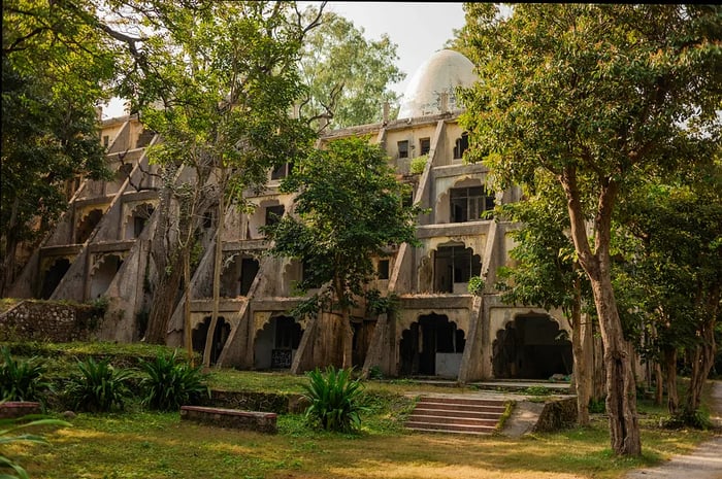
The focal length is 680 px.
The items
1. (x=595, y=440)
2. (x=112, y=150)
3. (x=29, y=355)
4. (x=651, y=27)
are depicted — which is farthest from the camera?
(x=112, y=150)

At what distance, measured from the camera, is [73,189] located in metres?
37.5

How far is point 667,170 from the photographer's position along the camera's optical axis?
12.3m

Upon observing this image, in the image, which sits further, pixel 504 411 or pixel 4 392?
pixel 504 411

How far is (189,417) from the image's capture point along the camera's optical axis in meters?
13.3

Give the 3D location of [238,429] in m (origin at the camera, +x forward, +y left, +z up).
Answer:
(12.77, 2.30, -3.57)

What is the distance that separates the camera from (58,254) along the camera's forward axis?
31547 mm

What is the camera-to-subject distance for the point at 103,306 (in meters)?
27.1

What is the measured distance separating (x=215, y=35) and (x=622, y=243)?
12.1m

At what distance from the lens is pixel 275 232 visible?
68.8 feet

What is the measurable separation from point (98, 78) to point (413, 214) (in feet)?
39.6

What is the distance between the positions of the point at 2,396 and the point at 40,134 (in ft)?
50.5

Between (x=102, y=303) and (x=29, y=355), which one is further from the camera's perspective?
(x=102, y=303)

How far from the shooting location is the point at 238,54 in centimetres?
1919

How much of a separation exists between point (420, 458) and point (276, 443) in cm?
250

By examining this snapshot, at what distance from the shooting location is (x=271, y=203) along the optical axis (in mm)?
31781

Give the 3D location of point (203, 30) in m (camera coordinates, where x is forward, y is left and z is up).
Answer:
(18.33, 4.25, 5.66)

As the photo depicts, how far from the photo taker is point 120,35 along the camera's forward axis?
1012cm

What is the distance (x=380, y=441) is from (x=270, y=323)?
16.0 meters

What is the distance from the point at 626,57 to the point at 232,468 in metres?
8.34

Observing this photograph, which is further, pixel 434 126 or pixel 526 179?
pixel 434 126

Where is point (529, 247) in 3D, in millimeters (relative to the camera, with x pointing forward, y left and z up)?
(15750, -3916, -192)

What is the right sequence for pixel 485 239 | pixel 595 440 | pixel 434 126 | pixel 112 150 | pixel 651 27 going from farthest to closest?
pixel 112 150
pixel 434 126
pixel 485 239
pixel 595 440
pixel 651 27
